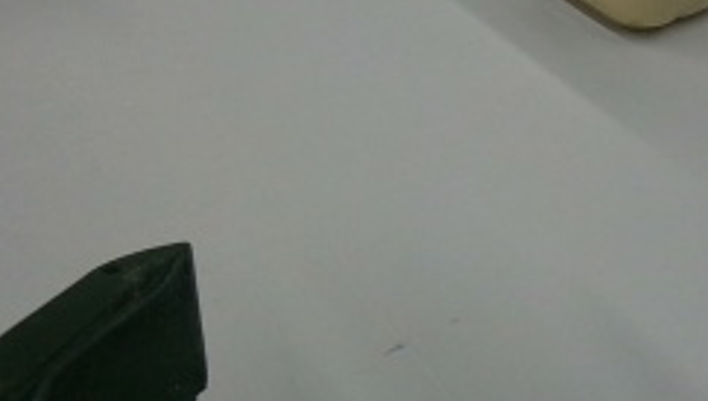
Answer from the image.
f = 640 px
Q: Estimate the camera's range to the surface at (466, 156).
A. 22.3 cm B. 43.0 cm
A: A
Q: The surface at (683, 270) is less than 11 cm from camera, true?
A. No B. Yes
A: A
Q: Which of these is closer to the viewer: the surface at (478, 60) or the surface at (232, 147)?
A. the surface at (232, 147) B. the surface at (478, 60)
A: A
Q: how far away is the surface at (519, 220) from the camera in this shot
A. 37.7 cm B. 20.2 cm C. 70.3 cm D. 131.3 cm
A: B
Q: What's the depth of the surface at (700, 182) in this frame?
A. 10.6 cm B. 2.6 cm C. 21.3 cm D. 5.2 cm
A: C
